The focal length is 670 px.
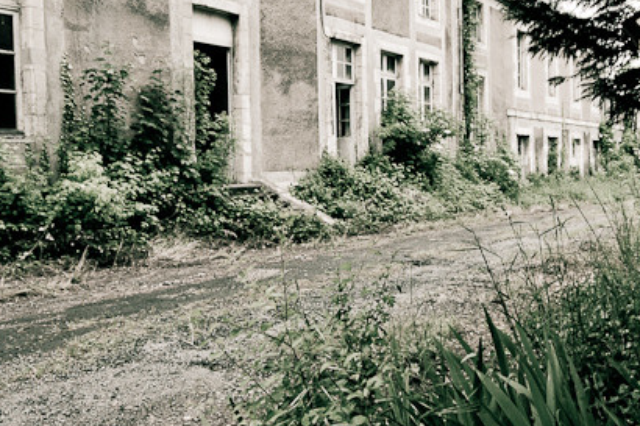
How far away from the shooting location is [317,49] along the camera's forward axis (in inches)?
532

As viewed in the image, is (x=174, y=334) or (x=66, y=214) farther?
(x=66, y=214)

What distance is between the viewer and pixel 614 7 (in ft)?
7.50

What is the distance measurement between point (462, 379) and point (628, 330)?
3.20 ft

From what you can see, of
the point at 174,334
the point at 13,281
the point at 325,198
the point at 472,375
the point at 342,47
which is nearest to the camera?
the point at 472,375

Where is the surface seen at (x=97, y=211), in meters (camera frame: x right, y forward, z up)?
(-2.53, 7.87, 0.03)

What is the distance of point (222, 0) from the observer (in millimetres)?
11374

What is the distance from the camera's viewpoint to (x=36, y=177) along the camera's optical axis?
796 centimetres

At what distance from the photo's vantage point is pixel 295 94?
510 inches

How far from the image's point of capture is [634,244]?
441 cm

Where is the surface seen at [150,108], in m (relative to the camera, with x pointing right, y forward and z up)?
(-2.42, 9.78, 1.52)

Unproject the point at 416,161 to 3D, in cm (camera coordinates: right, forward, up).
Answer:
(214, 1465, 115)

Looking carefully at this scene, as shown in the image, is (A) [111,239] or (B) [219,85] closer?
(A) [111,239]

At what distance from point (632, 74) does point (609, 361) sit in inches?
40.5

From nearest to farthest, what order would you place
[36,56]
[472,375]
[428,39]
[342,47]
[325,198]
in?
1. [472,375]
2. [36,56]
3. [325,198]
4. [342,47]
5. [428,39]

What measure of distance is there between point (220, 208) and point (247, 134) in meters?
2.19

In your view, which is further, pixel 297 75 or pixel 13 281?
pixel 297 75

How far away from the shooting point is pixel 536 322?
2.67 meters

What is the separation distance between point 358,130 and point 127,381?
453 inches

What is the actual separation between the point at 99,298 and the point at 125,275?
1290mm

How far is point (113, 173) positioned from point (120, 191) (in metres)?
0.71

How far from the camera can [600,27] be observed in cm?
232

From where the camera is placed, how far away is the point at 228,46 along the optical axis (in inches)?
465
